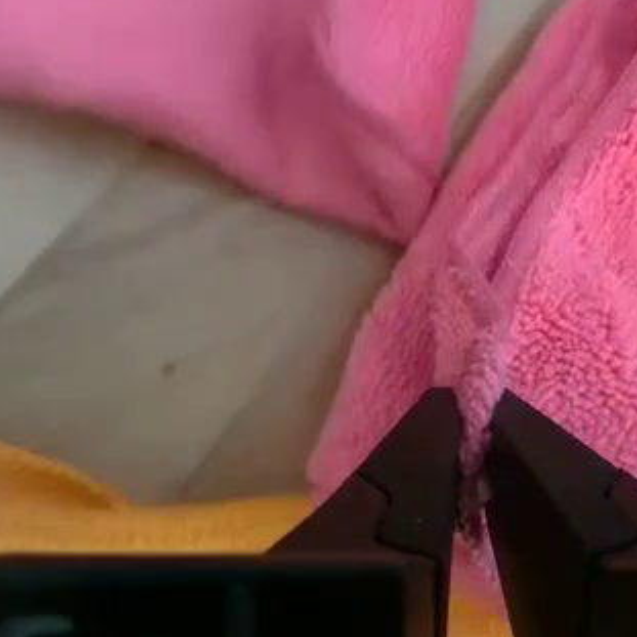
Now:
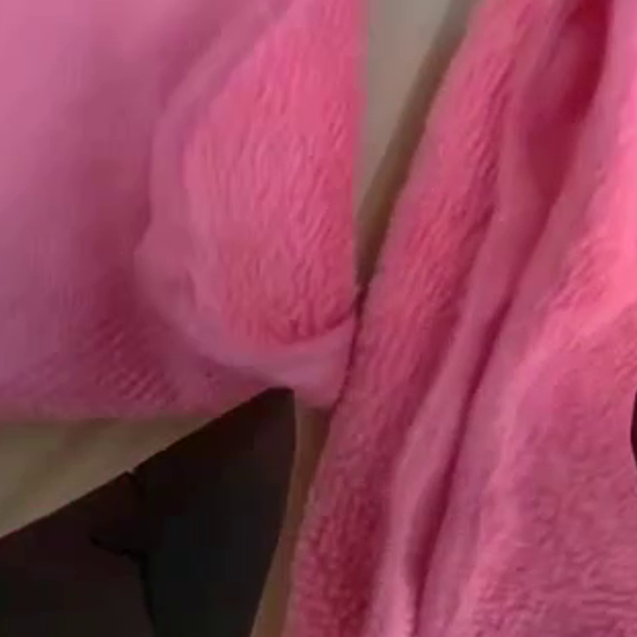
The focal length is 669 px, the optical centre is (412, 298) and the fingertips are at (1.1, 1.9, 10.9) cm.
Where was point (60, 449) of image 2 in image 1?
[201, 203]
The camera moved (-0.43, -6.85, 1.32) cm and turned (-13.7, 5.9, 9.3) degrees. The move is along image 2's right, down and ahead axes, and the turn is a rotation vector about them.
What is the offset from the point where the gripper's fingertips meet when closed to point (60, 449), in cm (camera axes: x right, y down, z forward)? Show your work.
Same point in image 1: (201, 203)
Lens distortion: small
Without the rotation = (201, 203) rotated by (13.7, -5.9, -9.3) degrees = (79, 70)
Parallax in y = 70 − 449 = -379 px
Pixels from centre = 70 − 298 = -228 px
Depth = (focal length × move down − pixels from centre × move ahead) ÷ parallax = (669 × (-6.85) − (-228) × 1.32) ÷ (-379) = (-4582.65 − (-300.96)) ÷ (-379) = -4281.69 ÷ (-379) = 11.3 cm
Right of the camera = (x − centre x) × depth ÷ focal length = (60 − 412) × 11.3 ÷ 669 = -5.9 cm
Down from the camera = (y − centre y) × depth ÷ focal length = (449 − 298) × 11.3 ÷ 669 = 2.6 cm
From the fingertips = (right, down, depth) − fingertips = (-5.9, 2.6, 11.3) − (1.1, 1.9, 10.9) = (-7.0, 0.7, 0.4) cm
Is that point where the fingertips would close? no
